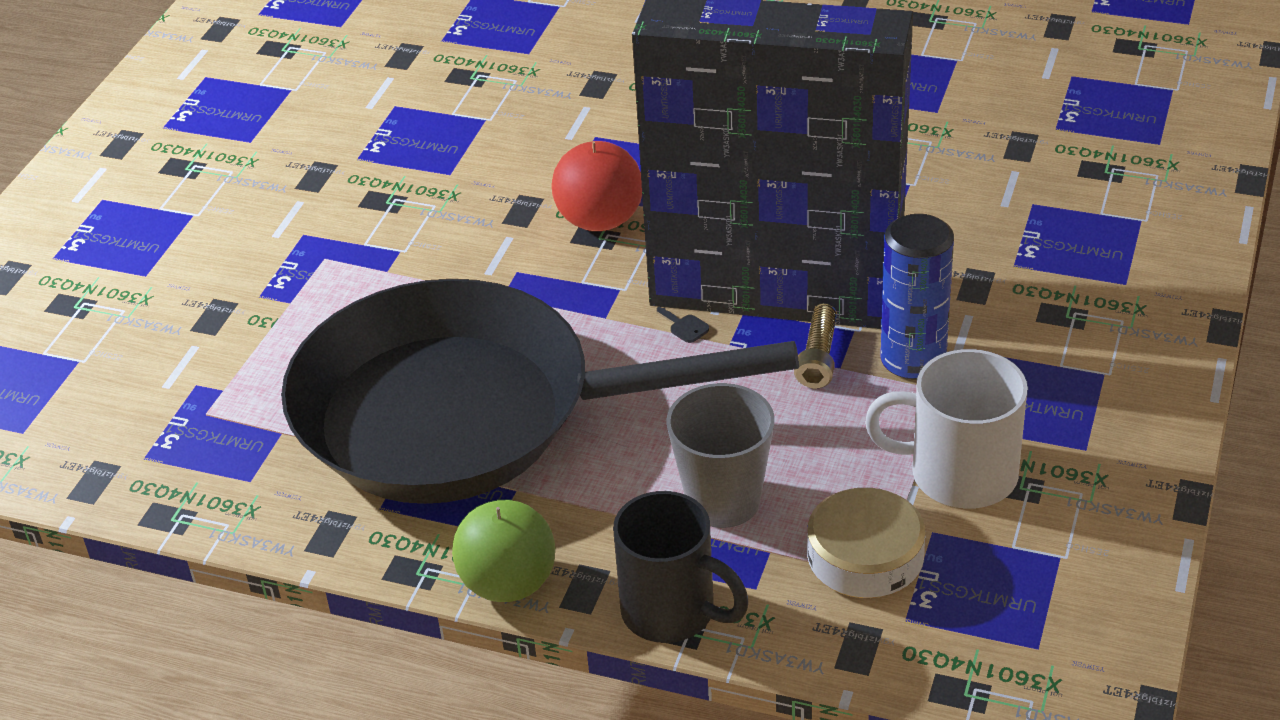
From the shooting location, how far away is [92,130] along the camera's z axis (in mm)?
1959

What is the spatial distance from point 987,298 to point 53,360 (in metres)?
0.787

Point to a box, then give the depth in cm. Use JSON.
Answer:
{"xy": [771, 154], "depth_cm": 158.8}

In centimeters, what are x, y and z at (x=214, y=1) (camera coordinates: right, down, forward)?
(-44.4, -37.4, 212.3)

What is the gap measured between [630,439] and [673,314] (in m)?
0.150

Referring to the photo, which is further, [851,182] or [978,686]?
[851,182]

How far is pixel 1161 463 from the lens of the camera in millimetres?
1553

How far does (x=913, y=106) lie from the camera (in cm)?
191.7

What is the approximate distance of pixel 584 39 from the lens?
2032 millimetres

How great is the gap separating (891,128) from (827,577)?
348mm

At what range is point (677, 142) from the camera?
1.600 metres

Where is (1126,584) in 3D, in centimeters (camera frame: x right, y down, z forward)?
(35.0, 16.2, 146.5)

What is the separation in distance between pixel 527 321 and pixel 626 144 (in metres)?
0.293

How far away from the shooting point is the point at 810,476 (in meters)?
1.560

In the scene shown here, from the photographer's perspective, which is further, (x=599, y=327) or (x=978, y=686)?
(x=599, y=327)

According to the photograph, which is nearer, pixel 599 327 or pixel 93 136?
pixel 599 327

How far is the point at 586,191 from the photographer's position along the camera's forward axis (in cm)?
175.1

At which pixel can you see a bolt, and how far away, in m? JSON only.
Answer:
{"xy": [818, 349], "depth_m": 1.622}

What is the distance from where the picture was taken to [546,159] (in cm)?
188.5
